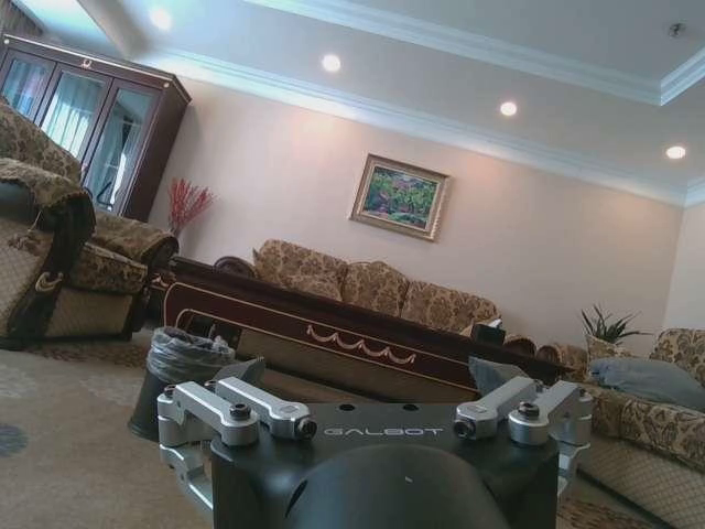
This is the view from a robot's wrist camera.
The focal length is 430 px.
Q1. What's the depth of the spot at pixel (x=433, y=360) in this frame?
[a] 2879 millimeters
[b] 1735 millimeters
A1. [b]

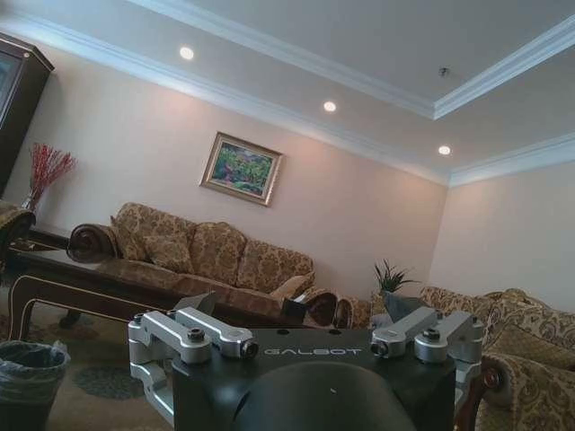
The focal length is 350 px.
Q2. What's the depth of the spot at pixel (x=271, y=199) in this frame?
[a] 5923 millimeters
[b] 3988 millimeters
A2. [b]

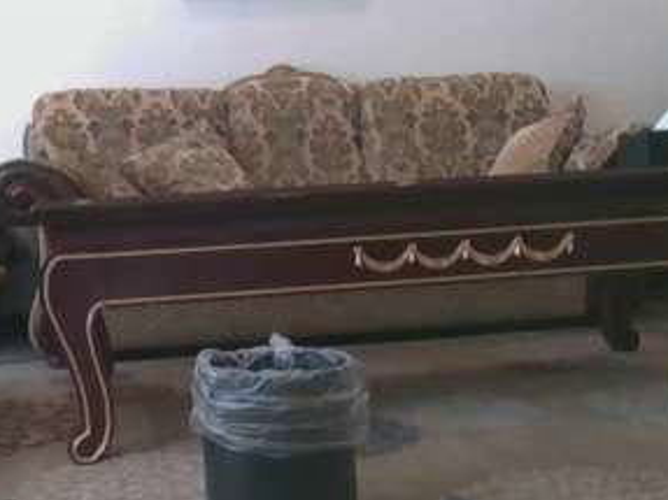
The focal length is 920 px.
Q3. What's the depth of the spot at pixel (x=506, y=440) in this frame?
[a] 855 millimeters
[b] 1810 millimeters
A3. [b]

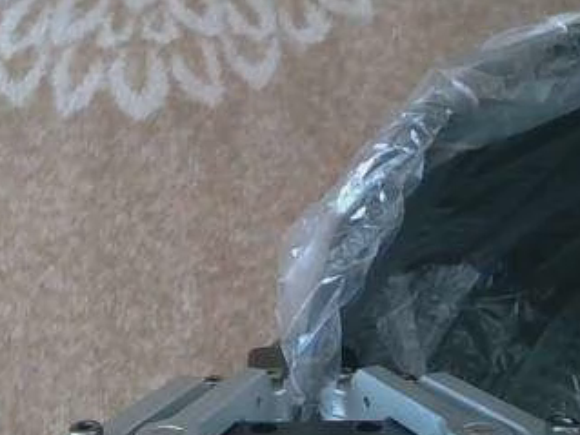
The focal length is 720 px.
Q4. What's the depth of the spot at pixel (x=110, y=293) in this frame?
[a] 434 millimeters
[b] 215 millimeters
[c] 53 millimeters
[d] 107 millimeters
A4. [a]

